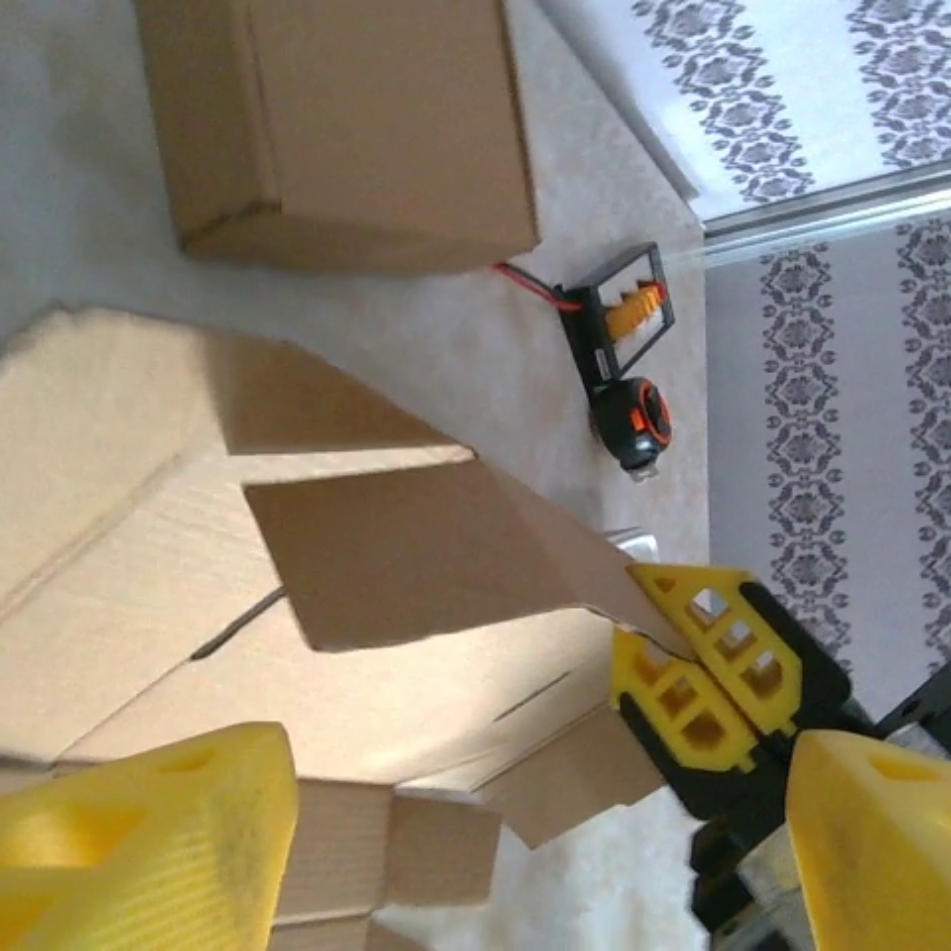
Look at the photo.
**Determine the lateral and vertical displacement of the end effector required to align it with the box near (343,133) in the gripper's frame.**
The alignment correction needed for the box near (343,133) in the gripper's own frame is 6.7 centimetres left and 6.3 centimetres up.

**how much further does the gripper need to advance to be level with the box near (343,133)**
The axial distance from the jaws to the box near (343,133) is 21.7 centimetres.

